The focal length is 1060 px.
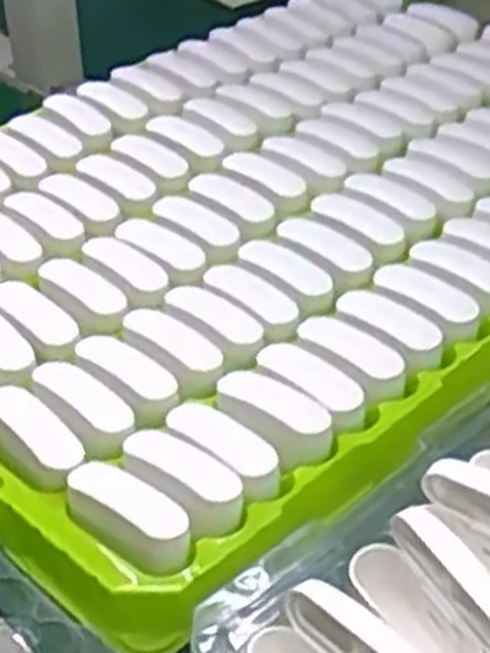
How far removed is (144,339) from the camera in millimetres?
553

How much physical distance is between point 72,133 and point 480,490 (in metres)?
0.42

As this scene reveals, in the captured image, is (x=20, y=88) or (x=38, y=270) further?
(x=20, y=88)

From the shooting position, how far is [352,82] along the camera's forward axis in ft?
2.52

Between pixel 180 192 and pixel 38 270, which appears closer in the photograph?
pixel 38 270

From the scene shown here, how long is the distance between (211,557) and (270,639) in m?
0.07

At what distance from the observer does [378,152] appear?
694mm

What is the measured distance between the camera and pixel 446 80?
778 millimetres

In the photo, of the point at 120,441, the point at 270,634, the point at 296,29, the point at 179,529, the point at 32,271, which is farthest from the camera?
the point at 296,29

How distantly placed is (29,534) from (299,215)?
10.56 inches

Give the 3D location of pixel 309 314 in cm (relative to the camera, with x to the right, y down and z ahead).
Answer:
(3.4, -0.6, 56.8)

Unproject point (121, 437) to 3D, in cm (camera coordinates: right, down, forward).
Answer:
(-5.8, 5.2, 49.4)

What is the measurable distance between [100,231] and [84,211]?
24mm

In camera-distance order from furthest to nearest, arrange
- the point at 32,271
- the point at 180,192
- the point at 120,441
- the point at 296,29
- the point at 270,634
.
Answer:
the point at 296,29 → the point at 180,192 → the point at 32,271 → the point at 120,441 → the point at 270,634

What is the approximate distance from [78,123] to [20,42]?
0.16 metres

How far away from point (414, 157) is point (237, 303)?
185mm

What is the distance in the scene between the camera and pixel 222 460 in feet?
1.56

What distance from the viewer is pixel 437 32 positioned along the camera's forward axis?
0.84m

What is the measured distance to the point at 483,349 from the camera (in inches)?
21.87

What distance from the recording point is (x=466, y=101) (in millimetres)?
747

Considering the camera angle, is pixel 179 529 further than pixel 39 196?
No

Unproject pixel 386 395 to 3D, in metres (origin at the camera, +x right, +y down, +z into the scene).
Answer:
(0.070, 0.034, 0.520)

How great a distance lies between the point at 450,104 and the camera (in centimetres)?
74.7
